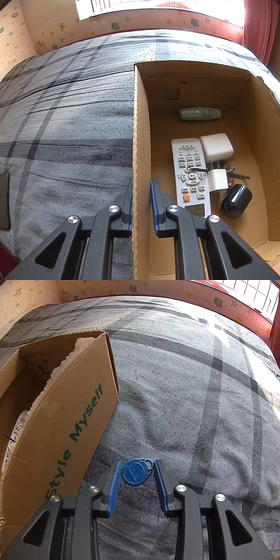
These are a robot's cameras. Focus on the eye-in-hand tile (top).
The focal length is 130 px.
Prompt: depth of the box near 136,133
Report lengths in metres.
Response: Roughly 0.105 metres from the viewpoint.

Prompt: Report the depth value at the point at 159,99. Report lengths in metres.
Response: Its depth is about 0.230 metres.

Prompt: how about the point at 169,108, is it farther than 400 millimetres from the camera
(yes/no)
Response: No

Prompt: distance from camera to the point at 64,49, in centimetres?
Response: It's roughly 63.4 centimetres from the lens.

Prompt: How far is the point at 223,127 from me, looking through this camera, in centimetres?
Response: 22.5 centimetres from the camera.

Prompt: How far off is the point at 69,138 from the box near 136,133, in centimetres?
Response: 20.3 centimetres or so.

